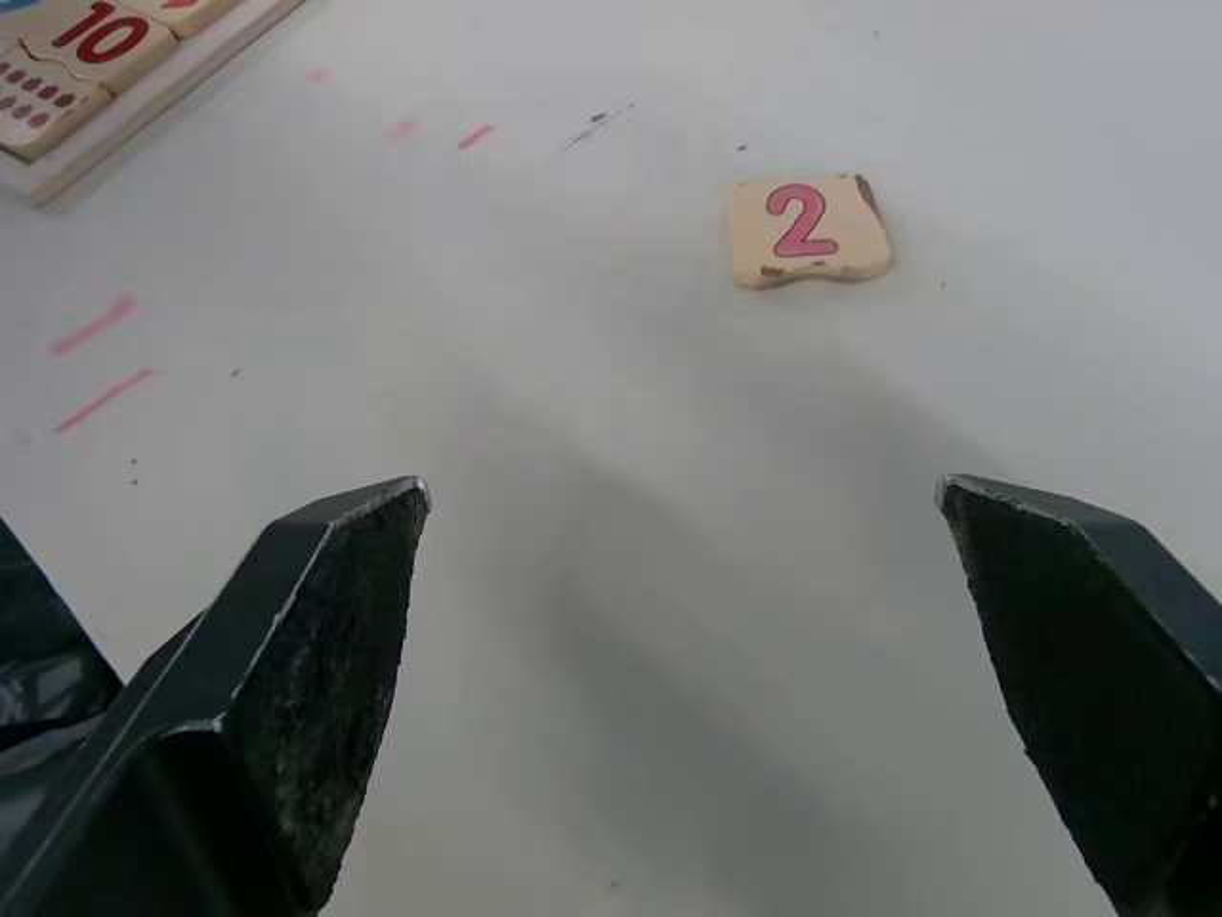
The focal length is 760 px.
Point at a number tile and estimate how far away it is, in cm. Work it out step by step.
Location: (795, 230)
Edge pixels: (733, 236), (883, 225)
Apparent size = sqrt((883 - 733)^2 + (236 - 225)^2) = 150 px
Physical size ≈ 3.3 cm
Distance = focal length * physical size / apparent size = 760 * 3.3 / 150 = 16.7 cm
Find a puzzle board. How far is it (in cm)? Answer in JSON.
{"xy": [90, 71], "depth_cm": 20.1}
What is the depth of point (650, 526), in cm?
13.6
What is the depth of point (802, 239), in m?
0.165
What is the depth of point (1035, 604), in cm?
7.9
